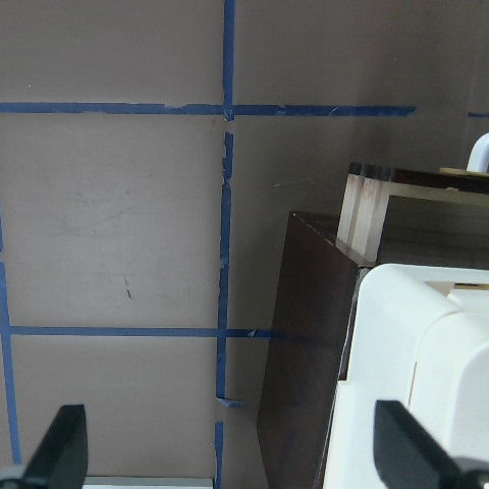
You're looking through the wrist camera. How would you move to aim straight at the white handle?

Right: 25.4 centimeters; up: 11.4 centimeters

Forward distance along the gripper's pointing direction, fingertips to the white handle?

About 28.9 centimeters

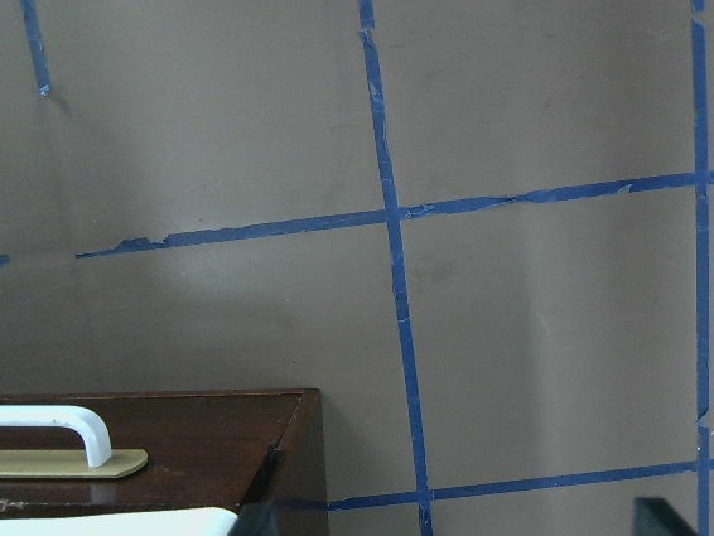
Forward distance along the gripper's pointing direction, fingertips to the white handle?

About 14.7 centimeters

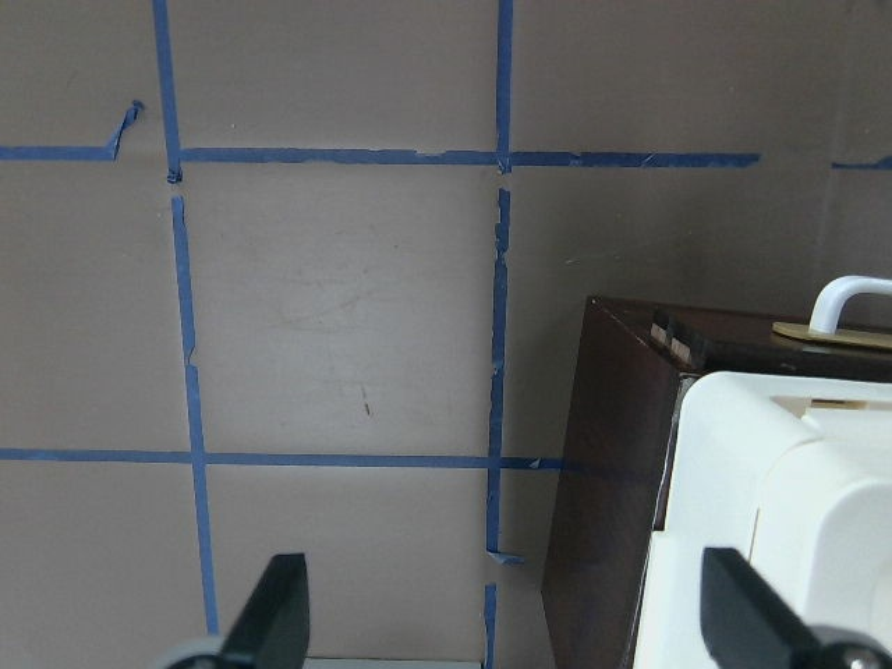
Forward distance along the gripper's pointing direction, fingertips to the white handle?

About 19.2 centimeters

